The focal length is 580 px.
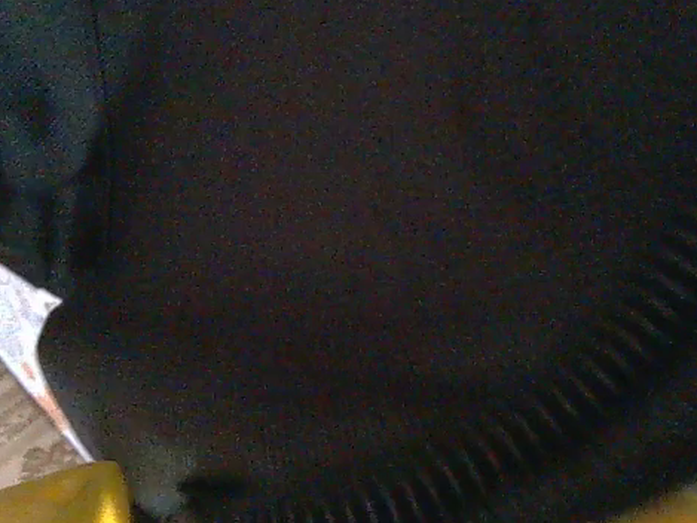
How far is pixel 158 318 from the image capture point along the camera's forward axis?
164mm

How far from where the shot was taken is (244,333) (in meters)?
0.152

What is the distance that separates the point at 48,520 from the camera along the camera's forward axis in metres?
0.068

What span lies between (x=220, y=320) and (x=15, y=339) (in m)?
0.464

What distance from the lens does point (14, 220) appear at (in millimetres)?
183

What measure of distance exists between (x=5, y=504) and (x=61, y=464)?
65.3cm

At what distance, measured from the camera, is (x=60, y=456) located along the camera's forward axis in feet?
2.070

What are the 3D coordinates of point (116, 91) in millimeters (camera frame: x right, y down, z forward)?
(-62, -46, 152)

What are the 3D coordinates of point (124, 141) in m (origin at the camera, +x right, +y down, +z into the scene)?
(-0.062, -0.033, 0.157)

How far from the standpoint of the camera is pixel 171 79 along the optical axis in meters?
0.143

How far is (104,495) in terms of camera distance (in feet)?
0.250

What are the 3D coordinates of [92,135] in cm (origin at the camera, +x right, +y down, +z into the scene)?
(-7.3, -3.6, 16.0)

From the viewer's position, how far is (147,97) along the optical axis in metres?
0.148

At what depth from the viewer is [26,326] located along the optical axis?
1.611 ft
